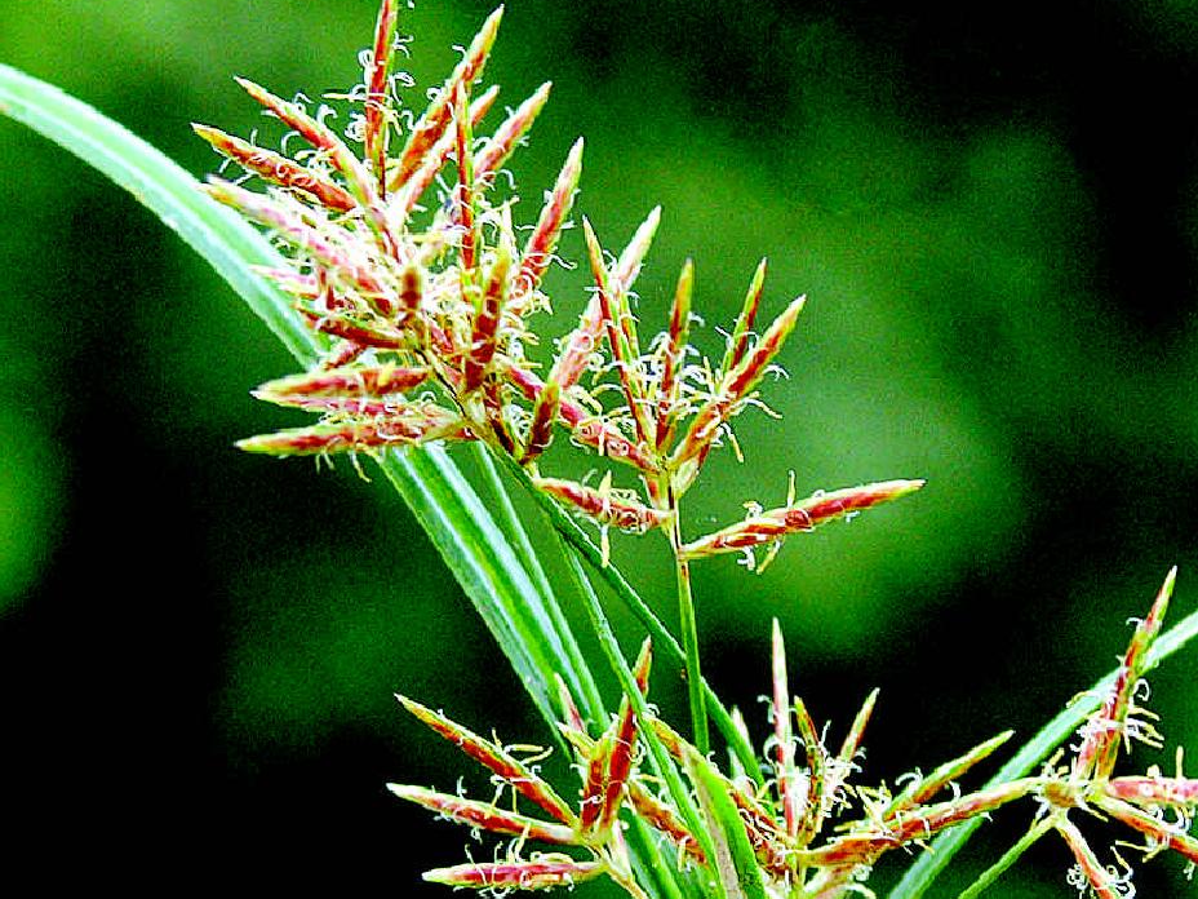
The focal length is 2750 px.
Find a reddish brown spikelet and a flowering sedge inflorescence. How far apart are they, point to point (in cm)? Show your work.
Reddish brown spikelet: pixel (799, 517), depth: about 19.2 cm
Flowering sedge inflorescence: pixel (652, 421), depth: about 19.1 cm
Gap in the image plane: about 1.2 cm
Depth gap = 19.2 - 19.1 = 0.1 cm
Distance = sqrt(gap in the image plane^2 + depth gap^2) = sqrt(1.2^2 + 0.1^2) = 1.2 cm
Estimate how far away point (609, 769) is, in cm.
19.2
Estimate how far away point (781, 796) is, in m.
0.207
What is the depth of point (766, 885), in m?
0.202
